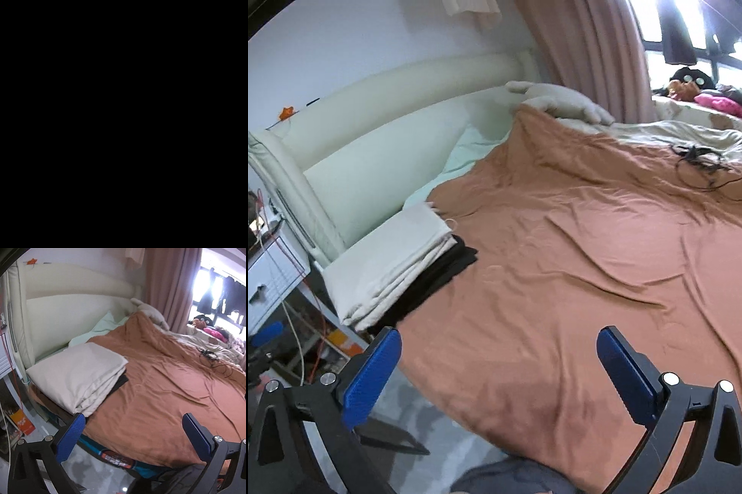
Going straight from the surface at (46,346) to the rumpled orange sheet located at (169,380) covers 0.753 m.
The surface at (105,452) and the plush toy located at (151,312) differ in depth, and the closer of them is the surface at (105,452).
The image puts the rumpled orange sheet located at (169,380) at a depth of 0.598 m.
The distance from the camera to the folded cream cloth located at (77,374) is 0.362 m.
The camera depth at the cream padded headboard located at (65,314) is 0.645 m.
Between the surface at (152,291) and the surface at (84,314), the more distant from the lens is the surface at (152,291).
